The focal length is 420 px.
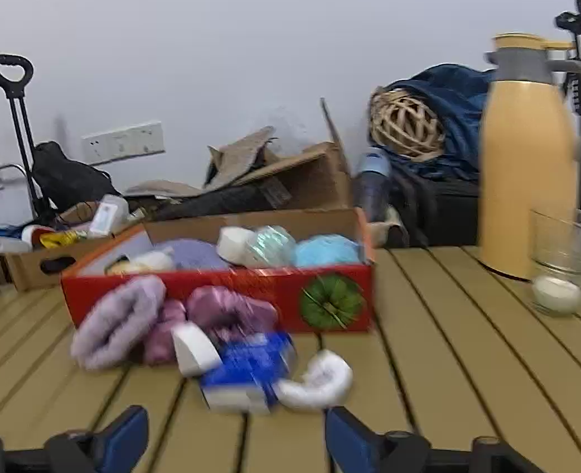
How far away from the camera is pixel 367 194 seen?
0.760 meters

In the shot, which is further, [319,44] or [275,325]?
[319,44]

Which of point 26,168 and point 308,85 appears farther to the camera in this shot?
point 308,85

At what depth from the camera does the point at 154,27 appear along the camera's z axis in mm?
1055

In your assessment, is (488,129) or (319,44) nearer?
(488,129)

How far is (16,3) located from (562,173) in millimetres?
1500

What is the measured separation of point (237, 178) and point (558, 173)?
0.531 meters

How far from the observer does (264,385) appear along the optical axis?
28.4 cm

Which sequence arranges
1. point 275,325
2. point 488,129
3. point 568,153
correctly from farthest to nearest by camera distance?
1. point 488,129
2. point 568,153
3. point 275,325

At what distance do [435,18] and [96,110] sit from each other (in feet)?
3.380

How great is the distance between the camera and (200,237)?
0.608 meters

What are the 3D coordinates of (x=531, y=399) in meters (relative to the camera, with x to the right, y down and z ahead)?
(0.191, 0.114, 0.265)

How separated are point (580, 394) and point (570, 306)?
144 millimetres

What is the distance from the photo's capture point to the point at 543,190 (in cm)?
43.8

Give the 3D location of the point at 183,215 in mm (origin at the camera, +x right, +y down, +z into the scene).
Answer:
(-179, -38, 686)

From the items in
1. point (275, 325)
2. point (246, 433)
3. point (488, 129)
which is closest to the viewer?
point (246, 433)

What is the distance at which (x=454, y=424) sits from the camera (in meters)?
0.254

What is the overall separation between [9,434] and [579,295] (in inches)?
22.64

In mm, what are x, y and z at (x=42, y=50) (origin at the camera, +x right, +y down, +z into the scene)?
(-740, -632, 1050)

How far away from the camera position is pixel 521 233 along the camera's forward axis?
0.465 meters

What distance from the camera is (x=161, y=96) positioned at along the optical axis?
111.3cm

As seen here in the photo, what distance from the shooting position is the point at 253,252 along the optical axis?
50.4 centimetres

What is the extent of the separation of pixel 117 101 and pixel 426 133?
0.852m
